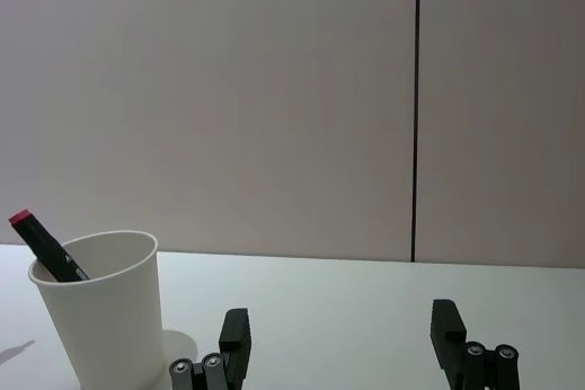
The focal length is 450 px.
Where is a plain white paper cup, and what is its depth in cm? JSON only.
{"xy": [105, 316], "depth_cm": 31.0}
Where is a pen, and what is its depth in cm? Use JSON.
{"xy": [51, 254], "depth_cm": 31.9}
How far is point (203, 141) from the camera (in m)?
0.528
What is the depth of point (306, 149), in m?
0.516
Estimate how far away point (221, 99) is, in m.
0.507
